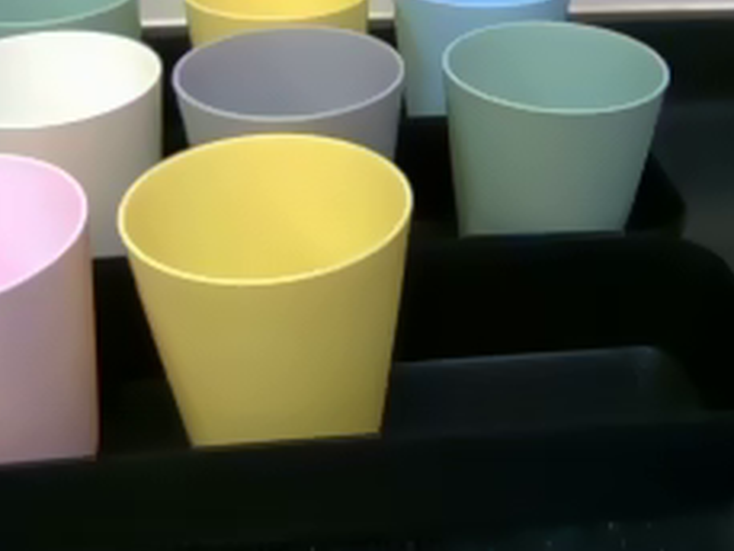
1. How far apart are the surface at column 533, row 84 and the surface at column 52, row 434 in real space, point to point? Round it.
20 cm.
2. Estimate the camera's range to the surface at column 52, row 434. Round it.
28 cm.
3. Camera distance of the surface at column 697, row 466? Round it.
28 cm.
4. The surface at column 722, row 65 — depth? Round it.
48 cm.
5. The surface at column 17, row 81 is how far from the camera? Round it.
36 cm.
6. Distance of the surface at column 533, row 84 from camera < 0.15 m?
Nope.
